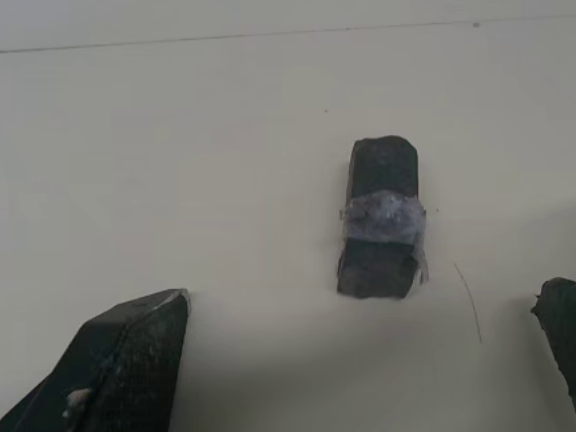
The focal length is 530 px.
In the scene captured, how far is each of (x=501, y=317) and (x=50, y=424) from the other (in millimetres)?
85

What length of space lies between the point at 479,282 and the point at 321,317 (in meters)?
0.035

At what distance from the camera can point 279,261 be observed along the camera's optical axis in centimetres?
11.3

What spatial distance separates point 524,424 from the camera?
3.56 inches

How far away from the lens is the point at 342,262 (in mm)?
102

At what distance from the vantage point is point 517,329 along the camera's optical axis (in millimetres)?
103

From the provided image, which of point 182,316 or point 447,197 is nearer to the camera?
point 182,316

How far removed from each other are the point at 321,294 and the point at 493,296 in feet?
0.121

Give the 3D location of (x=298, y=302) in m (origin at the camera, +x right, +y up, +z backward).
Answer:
(0.002, -0.018, -0.107)

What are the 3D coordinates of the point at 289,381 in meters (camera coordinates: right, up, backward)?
(0.000, -0.031, -0.096)

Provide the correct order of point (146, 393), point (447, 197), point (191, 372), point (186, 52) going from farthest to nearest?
1. point (186, 52)
2. point (447, 197)
3. point (191, 372)
4. point (146, 393)

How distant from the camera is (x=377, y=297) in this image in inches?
4.23

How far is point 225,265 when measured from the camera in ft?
0.370

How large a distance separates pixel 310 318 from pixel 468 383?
0.108 ft

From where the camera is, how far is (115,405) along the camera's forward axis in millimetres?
68

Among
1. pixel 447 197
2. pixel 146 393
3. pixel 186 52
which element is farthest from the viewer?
pixel 186 52

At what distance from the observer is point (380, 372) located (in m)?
0.098

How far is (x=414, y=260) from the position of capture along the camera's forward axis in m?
0.100

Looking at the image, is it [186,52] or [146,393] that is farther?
[186,52]

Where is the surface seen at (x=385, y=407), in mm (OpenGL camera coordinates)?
(18, -35, -93)

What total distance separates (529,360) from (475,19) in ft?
0.422

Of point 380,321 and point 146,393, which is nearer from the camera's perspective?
point 146,393
